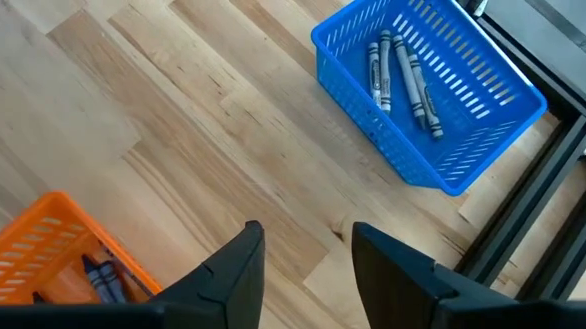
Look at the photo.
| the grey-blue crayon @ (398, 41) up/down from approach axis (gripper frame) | up by 7.0 cm |
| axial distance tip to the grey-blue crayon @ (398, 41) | 21.8 cm |
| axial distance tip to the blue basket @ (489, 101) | 18.1 cm |
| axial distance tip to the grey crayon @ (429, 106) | 18.9 cm |
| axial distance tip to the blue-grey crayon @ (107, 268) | 9.5 cm |
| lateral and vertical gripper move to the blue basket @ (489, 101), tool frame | right by 16.2 cm / up by 2.2 cm |
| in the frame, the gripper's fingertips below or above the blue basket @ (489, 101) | below |
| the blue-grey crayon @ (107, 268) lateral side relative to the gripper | left |
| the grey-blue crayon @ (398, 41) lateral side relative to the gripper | right |
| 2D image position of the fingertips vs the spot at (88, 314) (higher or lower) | higher |
